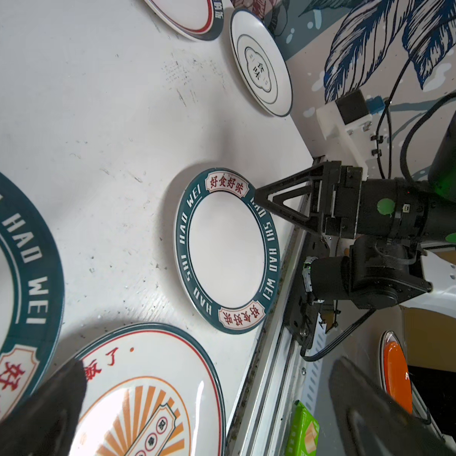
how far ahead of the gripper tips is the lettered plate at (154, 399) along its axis 6.7 centimeters.
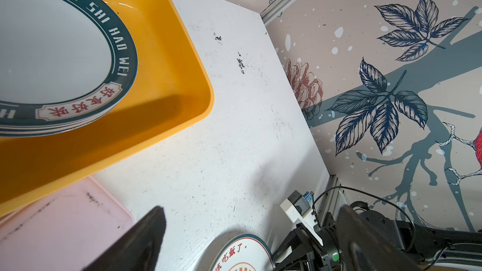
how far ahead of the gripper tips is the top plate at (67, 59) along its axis 14.3 centimeters.
